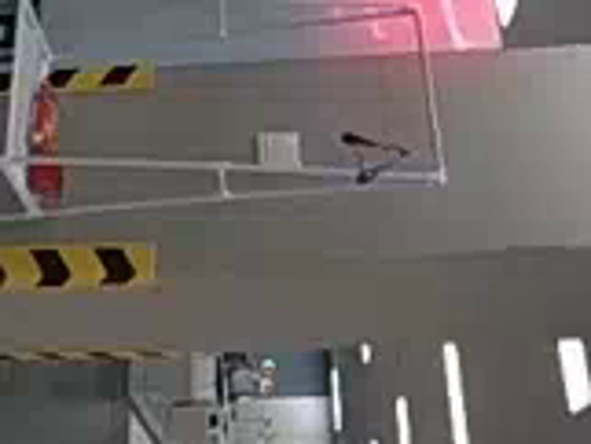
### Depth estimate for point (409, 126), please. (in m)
approx. 2.42 meters

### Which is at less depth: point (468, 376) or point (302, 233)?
point (302, 233)

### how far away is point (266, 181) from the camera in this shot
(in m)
approx. 2.33 meters

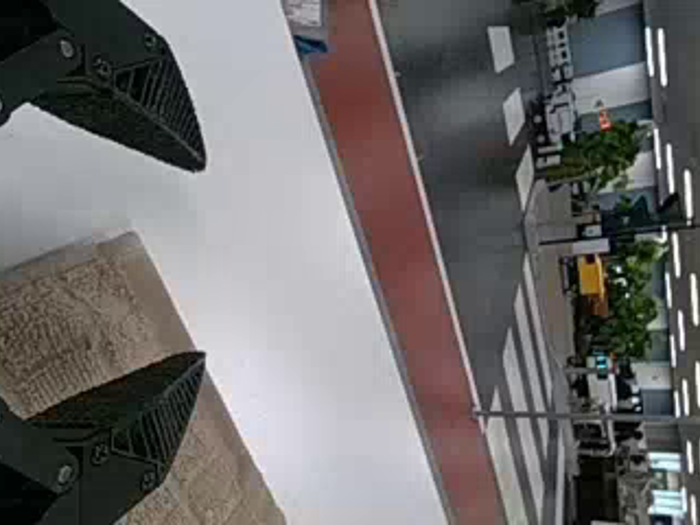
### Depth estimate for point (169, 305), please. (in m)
approx. 0.22 meters

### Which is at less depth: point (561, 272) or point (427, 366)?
point (427, 366)

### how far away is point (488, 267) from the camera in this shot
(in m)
approx. 4.31 meters

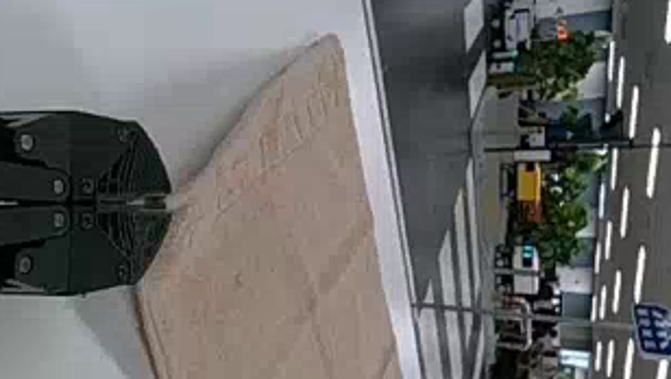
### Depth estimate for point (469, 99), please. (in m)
approx. 6.50 meters

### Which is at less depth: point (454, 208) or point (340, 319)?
point (340, 319)

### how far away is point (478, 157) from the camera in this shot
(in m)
approx. 6.91 meters

